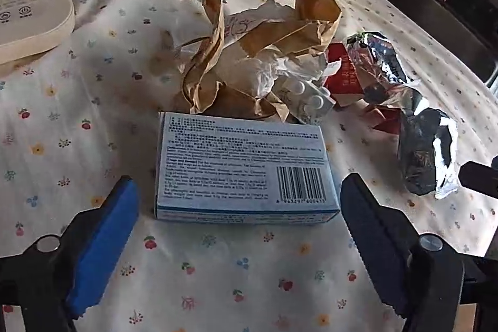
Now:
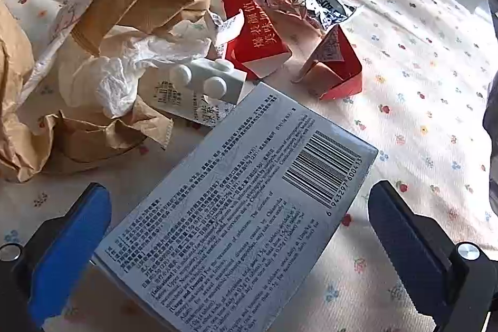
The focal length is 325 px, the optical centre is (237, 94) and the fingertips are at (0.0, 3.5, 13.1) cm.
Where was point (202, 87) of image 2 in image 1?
[308, 99]
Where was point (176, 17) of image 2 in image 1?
[305, 51]
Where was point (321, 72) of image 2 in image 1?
[377, 115]
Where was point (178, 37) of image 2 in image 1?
[302, 63]
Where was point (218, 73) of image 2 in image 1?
[320, 93]
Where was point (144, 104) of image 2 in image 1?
[275, 95]
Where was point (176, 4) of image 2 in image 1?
[308, 43]
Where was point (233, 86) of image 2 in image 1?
[326, 105]
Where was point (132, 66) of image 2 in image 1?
[275, 71]
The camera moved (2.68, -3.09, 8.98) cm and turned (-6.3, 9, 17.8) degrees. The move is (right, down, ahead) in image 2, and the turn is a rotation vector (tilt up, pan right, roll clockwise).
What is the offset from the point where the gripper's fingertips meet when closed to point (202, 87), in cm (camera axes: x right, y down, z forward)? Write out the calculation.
In image 1: (308, 99)
Lens distortion: small
With the camera's turn undone = (308, 99) rotated by (6.3, -9, -17.8) degrees = (250, 50)
Disparity in x = 250 - 202 = 48 px
Pixels from centre = 250 - 237 = 13 px
Depth = (focal length * move right - pixels from centre * move ahead) / disparity = (325 * 2.68 - 13 * 8.98) / 48 = (871 - 116.74) / 48 = 754.26 / 48 = 15.7 cm
Right of the camera = (x - centre x) * depth / focal length = (202 - 237) * 15.7 / 325 = -1.7 cm
Down from the camera = (y - centre y) * depth / focal length = (87 - 94) * 15.7 / 325 = -0.3 cm
Offset = (right, down, depth) - fingertips = (-1.7, -0.3, 15.7) - (0.0, 3.5, 13.1) = (-1.7, -3.8, 2.6) cm
Between the fingers? no
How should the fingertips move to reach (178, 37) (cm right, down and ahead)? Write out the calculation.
In image 1: (302, 63)
Lens distortion: small
With the camera's turn undone = (302, 63) rotated by (6.3, -9, -17.8) degrees = (234, 17)
Disparity in x = 234 - 178 = 56 px
Pixels from centre = 234 - 237 = -3 px
Depth = (focal length * move right - pixels from centre * move ahead) / disparity = (325 * 2.68 - (-3) * 8.98) / 56 = (871 - (-26.94)) / 56 = 897.94 / 56 = 16.0 cm
Right of the camera = (x - centre x) * depth / focal length = (178 - 237) * 16.0 / 325 = -2.9 cm
Down from the camera = (y - centre y) * depth / focal length = (37 - 94) * 16.0 / 325 = -2.8 cm
Offset = (right, down, depth) - fingertips = (-2.9, -2.8, 16.0) - (0.0, 3.5, 13.1) = (-2.9, -6.3, 2.9) cm
Between the fingers? no
